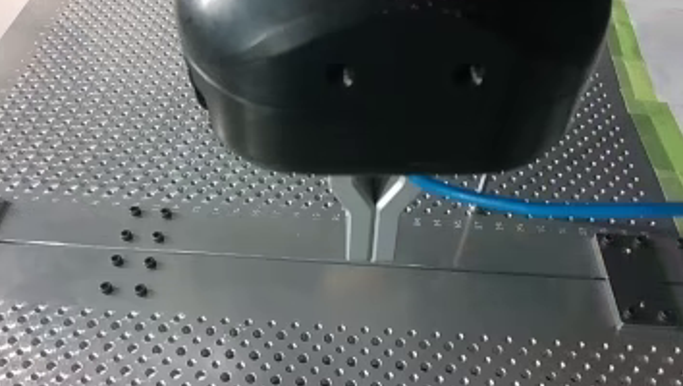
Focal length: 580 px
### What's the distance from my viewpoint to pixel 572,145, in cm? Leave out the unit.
66.1

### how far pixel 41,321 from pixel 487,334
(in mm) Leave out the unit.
377

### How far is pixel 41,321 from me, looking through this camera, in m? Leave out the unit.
0.487

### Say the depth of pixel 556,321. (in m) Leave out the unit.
0.508

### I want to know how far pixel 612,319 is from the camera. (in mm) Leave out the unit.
511

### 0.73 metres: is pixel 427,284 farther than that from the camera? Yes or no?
no

